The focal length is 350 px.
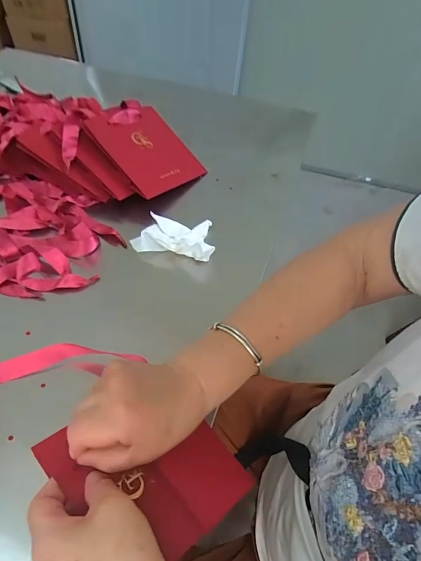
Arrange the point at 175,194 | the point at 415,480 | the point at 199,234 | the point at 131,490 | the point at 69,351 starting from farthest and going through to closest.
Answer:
the point at 175,194
the point at 199,234
the point at 69,351
the point at 131,490
the point at 415,480

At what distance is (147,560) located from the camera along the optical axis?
166 millimetres

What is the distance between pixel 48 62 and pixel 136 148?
472mm

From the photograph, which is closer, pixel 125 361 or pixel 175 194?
pixel 125 361

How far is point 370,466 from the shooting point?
24.1 cm

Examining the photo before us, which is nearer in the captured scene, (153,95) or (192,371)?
(192,371)

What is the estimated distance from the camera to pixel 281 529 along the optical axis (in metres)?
0.321

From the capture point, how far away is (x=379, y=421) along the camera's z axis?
0.245m

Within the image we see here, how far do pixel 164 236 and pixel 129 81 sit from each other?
1.826ft

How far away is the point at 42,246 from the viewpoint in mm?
431

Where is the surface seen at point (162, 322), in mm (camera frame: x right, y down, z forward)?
(-73, 68, 493)

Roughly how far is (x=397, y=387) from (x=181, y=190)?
0.420 metres

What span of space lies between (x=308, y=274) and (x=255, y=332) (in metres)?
0.067

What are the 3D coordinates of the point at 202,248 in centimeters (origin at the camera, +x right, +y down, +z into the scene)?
(-1.4, -3.0, 44.9)

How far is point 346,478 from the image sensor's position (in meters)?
0.260

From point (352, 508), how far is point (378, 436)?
0.062m

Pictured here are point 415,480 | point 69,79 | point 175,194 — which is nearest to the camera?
point 415,480

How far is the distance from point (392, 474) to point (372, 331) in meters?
0.394

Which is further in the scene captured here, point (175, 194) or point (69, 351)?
point (175, 194)

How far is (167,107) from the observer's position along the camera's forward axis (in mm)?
941

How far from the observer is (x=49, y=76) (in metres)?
0.888

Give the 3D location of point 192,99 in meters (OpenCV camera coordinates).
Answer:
(-0.053, -0.398, 0.926)

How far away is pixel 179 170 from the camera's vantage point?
57.7 centimetres
